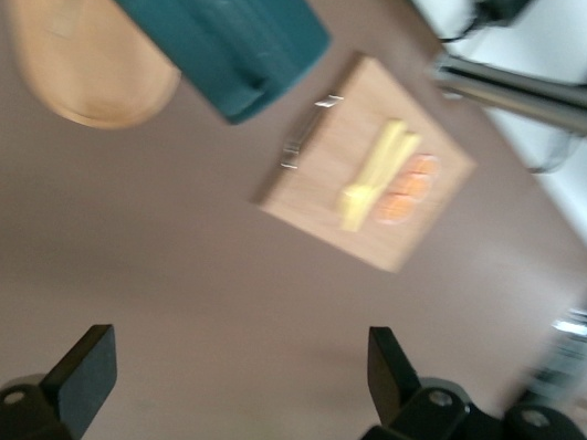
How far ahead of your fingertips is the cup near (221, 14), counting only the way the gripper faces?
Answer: Roughly 5.0 centimeters
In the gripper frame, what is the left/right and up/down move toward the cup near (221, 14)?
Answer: Left 1.2 centimeters and up 14.1 centimeters
